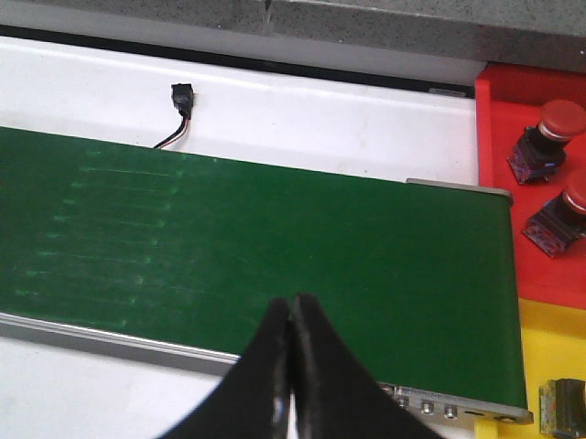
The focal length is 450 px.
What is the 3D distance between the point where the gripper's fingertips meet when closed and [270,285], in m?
0.185

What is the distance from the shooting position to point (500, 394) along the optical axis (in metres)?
0.263

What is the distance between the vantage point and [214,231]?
32.1cm

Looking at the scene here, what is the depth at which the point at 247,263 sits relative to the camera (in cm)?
30.8

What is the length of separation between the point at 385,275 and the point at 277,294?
0.073m

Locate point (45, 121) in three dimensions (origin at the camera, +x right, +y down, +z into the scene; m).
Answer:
(-0.253, -0.091, 0.471)

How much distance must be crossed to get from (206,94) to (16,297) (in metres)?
0.278

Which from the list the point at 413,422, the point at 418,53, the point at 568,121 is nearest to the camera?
the point at 413,422

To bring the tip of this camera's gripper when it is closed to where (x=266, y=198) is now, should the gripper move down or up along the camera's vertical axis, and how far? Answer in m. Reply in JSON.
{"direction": "up", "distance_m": 0.039}

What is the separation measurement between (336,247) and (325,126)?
0.606 feet

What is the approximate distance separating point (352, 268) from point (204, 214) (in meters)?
0.113

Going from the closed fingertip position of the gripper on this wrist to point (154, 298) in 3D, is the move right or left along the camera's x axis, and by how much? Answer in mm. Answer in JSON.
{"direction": "left", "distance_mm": 92}

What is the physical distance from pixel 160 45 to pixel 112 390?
14.51 inches

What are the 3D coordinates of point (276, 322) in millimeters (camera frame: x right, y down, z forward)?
(-3, 24, 96)

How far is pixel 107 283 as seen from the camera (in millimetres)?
302

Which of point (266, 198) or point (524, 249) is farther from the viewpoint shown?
point (524, 249)

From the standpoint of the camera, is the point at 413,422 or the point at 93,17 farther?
the point at 93,17

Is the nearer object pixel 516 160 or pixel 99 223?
pixel 99 223

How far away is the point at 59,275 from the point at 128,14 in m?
0.299

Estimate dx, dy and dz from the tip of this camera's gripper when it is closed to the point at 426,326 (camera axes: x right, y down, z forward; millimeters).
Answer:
(83, 42, 168)

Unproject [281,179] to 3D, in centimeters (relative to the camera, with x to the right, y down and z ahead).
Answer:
(-0.6, -2.2, 34.3)

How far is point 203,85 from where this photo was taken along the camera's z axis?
495mm

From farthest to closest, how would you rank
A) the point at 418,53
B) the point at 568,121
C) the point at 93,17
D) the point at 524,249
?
the point at 93,17 → the point at 418,53 → the point at 524,249 → the point at 568,121

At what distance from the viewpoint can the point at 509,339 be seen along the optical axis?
28.0 centimetres

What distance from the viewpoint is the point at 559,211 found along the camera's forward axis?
0.349 m

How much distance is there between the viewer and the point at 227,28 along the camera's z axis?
1.510 feet

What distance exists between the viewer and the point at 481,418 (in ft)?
0.896
